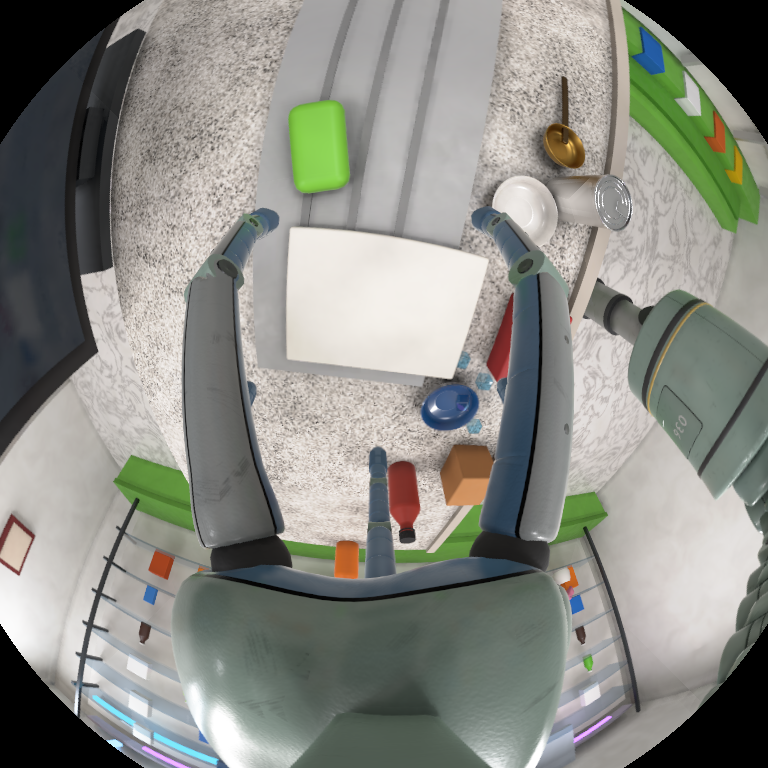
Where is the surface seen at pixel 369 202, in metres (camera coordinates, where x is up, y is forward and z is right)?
(0.205, 0.261, -0.016)

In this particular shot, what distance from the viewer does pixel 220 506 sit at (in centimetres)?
3.4

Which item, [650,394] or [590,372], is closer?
[650,394]

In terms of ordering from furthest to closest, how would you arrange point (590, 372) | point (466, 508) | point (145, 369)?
1. point (590, 372)
2. point (466, 508)
3. point (145, 369)

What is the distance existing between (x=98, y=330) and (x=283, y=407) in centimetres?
220.2

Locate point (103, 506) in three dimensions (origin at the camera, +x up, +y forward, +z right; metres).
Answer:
(-1.493, 1.798, -3.420)

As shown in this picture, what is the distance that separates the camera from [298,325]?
1.095 feet

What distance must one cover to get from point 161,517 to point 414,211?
342.8 cm

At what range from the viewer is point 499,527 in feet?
0.122

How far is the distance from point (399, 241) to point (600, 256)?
1.064 ft

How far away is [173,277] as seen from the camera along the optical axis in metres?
0.316

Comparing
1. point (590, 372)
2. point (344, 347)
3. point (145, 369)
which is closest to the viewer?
point (344, 347)

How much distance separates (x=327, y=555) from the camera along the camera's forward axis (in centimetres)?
220.2

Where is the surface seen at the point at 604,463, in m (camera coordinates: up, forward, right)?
(-0.915, 2.328, 2.539)

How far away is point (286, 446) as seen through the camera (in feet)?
1.724

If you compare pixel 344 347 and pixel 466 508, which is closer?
pixel 344 347

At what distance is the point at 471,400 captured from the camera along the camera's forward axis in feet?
1.478

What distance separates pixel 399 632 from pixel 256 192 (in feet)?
1.326

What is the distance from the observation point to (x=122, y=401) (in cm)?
162.6

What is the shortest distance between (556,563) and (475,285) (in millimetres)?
3689

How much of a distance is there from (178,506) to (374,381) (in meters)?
2.569

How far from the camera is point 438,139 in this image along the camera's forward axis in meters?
0.215

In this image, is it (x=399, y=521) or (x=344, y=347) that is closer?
(x=344, y=347)
